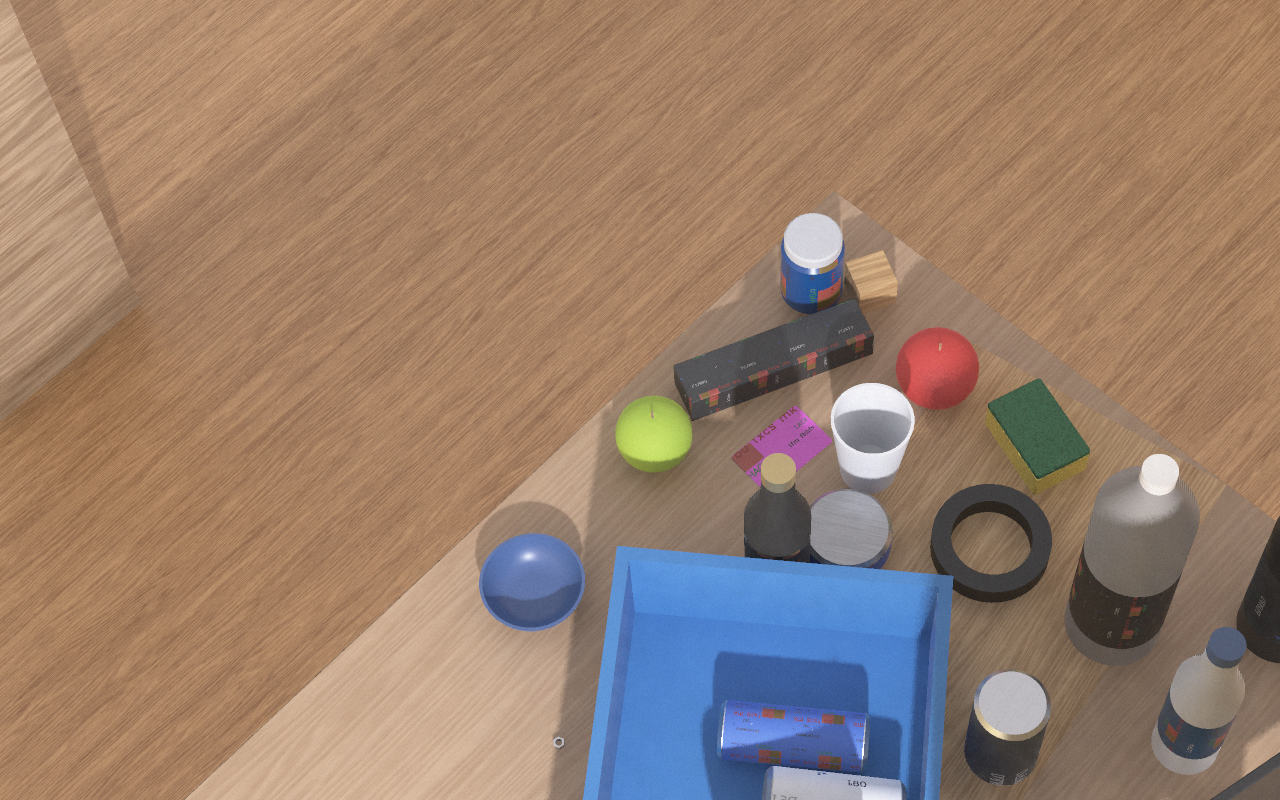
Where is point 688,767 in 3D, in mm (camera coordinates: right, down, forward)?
(44, 332, 2218)

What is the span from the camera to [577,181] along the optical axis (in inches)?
135.66

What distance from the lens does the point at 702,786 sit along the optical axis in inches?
86.95

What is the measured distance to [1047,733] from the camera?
7.289 feet

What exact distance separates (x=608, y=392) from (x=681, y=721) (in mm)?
1090

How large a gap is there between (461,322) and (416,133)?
323 millimetres

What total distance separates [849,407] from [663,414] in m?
0.17

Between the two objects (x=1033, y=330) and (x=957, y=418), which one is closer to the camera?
(x=957, y=418)

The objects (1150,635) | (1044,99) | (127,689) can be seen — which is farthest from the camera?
(1044,99)

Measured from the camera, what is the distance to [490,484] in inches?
126.95

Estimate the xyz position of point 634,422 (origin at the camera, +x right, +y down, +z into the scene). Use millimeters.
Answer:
(-5, 21, 2319)

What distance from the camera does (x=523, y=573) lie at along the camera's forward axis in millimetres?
2316

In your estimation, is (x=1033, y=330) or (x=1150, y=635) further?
(x=1033, y=330)

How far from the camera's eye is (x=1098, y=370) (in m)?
3.27

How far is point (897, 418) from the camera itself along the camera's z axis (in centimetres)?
230.5

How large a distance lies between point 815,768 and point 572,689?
238 millimetres

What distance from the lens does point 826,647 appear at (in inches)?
89.27

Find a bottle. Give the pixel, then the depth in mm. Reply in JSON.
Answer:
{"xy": [1201, 705], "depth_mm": 2069}
